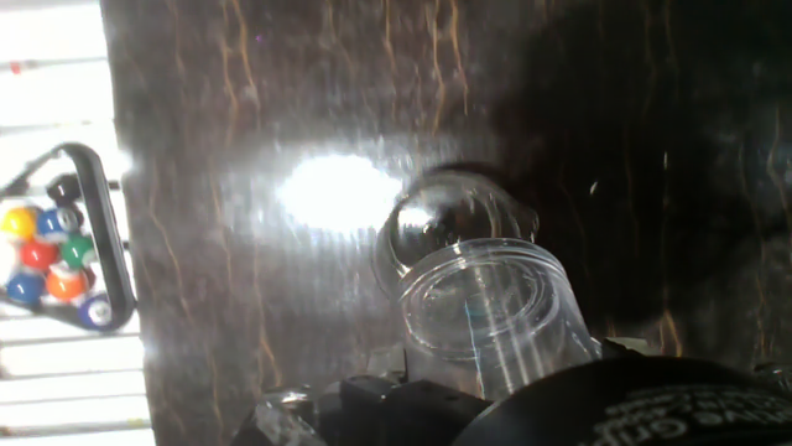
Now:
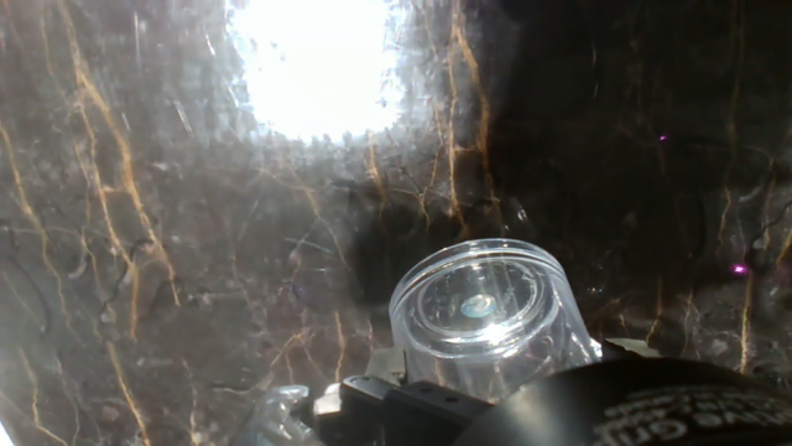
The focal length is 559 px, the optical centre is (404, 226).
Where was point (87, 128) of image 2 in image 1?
[260, 369]
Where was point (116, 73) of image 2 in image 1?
[282, 342]
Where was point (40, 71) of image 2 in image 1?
[242, 339]
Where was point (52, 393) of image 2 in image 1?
out of view
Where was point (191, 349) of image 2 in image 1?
out of view
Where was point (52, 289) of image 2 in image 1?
out of view
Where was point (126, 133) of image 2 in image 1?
[281, 372]
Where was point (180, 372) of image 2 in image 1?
out of view
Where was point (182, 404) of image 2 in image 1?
out of view
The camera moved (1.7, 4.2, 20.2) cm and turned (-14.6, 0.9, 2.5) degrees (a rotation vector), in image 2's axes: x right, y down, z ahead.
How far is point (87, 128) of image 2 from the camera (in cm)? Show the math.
Same point in image 1: (260, 369)
Lens distortion: small
Without the rotation = (260, 369) rotated by (14.6, -0.9, -2.5) degrees = (259, 230)
Parallax in x = 259 - 87 = 172 px
Pixels from centre = 259 - 404 = -145 px
Depth = (focal length × move right - pixels from centre × move ahead) / parallax = (559 × 1.7 - (-145) × 20.2) / 172 = (950.3 - (-2929)) / 172 = 3879.3 / 172 = 22.6 cm
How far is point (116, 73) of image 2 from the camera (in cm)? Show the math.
Same point in image 1: (282, 342)
Lens distortion: small
Without the rotation = (282, 342) rotated by (14.6, -0.9, -2.5) degrees = (277, 203)
Parallax in x = 277 - 116 = 161 px
Pixels from centre = 277 - 404 = -127 px
Depth = (focal length × move right - pixels from centre × move ahead) / parallax = (559 × 1.7 - (-127) × 20.2) / 161 = (950.3 - (-2565.4)) / 161 = 3515.7 / 161 = 21.8 cm
